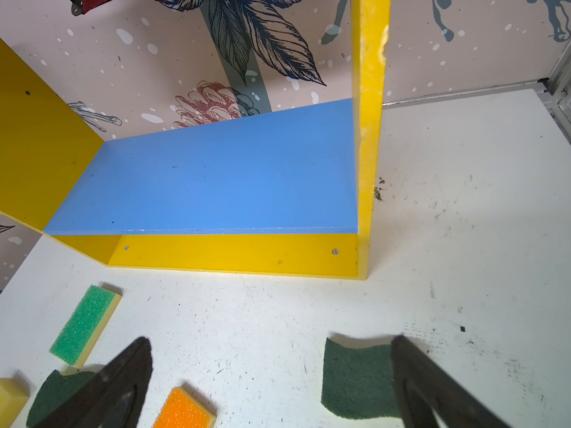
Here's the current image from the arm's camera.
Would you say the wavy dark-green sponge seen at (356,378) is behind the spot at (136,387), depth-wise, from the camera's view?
yes
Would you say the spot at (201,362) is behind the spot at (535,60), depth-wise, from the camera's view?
no
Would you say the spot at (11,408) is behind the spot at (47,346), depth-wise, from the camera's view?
no
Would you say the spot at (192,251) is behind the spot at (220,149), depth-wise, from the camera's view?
yes
